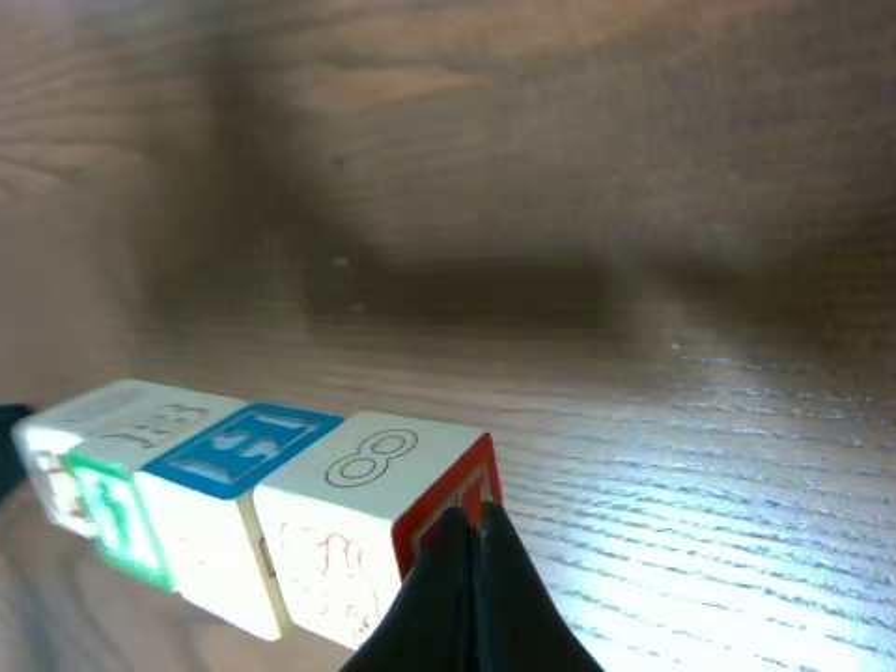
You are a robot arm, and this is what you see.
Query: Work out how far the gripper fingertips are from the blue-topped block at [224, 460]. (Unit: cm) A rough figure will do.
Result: 5 cm
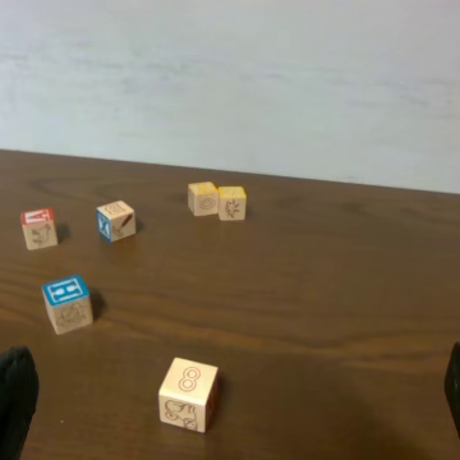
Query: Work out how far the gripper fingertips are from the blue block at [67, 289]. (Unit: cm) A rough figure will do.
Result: 27 cm
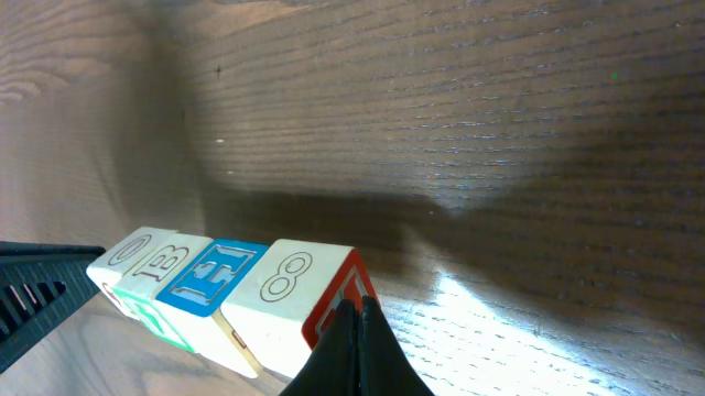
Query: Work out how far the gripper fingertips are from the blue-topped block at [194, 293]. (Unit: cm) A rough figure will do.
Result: 5 cm
